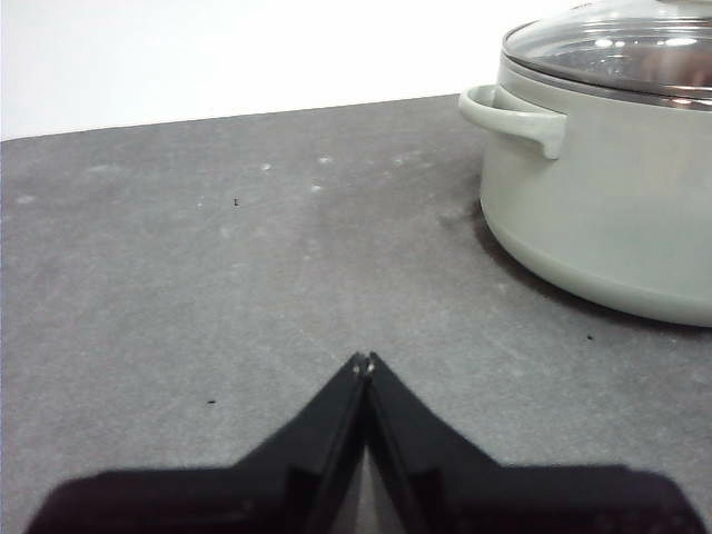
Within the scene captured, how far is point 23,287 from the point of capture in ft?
1.22

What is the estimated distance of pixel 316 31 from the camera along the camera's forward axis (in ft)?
2.24

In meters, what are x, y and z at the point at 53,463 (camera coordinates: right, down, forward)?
(-0.151, 0.096, 0.247)

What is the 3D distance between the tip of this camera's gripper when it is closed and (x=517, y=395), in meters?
0.17

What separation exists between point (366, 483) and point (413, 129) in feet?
1.55

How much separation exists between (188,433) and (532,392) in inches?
7.08

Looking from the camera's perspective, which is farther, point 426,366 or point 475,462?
point 426,366

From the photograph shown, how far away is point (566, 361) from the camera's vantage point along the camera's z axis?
11.26 inches

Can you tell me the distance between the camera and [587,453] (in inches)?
9.33

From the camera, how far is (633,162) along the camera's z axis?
24.9 centimetres

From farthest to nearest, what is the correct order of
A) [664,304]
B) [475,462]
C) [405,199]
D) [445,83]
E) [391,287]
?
[445,83], [405,199], [391,287], [664,304], [475,462]

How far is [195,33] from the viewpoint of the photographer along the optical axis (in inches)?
25.64

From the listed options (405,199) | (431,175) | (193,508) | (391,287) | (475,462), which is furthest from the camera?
(431,175)

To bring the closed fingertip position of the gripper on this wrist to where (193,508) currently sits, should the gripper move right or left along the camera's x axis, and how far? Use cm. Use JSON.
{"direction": "left", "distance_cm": 1.9}

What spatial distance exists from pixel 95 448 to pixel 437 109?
57.2 cm

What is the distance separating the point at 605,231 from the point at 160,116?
615 millimetres

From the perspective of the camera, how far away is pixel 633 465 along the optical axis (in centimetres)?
23.0

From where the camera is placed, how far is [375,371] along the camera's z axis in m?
0.12

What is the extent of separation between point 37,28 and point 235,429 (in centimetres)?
60.7

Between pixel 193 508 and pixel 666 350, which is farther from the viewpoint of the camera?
pixel 666 350

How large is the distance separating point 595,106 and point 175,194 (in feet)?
1.26

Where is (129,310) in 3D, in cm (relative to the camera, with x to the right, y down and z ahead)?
(-15.9, 2.9, 34.3)

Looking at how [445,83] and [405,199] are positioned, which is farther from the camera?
[445,83]

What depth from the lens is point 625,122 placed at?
0.799ft

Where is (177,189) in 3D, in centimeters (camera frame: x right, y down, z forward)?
(-18.6, -7.8, 50.4)

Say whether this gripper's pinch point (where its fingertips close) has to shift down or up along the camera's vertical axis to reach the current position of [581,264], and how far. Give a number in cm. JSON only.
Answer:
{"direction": "up", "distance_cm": 3.2}

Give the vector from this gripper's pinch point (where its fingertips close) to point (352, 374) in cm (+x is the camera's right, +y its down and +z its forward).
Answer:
(-0.4, -0.5, -0.8)
